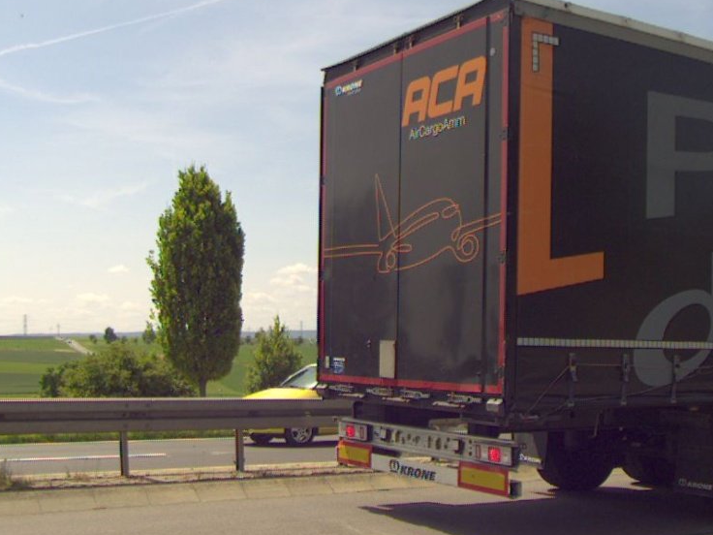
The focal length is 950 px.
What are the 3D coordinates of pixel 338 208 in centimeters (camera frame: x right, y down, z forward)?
(-19, -53, 911)

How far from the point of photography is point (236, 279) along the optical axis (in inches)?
1135

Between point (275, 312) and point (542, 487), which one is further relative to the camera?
point (275, 312)

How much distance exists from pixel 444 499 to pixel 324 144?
3423 mm

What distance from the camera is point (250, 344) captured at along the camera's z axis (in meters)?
48.5

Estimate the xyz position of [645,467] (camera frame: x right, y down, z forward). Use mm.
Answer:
(3273, 2209, 11058)

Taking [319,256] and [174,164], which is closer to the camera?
[319,256]

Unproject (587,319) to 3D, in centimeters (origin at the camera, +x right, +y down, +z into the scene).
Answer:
(179, 40, 763)

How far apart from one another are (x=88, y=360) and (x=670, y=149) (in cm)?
3908

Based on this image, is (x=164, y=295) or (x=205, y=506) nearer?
(x=205, y=506)

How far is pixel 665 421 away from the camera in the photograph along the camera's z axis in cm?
879

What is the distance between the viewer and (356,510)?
8267 millimetres

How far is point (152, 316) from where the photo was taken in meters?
28.5

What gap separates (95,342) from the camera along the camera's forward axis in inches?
1795

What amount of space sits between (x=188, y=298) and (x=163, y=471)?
61.7ft

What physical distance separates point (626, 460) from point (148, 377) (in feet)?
117

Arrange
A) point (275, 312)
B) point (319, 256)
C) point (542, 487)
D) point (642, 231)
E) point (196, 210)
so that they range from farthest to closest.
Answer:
point (275, 312) → point (196, 210) → point (542, 487) → point (319, 256) → point (642, 231)

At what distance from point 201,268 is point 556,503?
19896 mm

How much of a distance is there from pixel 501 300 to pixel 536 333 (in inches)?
16.4

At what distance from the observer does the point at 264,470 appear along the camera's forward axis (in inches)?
368

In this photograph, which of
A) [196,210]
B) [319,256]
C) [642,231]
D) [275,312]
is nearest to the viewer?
[642,231]

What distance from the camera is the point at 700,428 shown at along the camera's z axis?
8.54 metres

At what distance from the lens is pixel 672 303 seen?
801cm
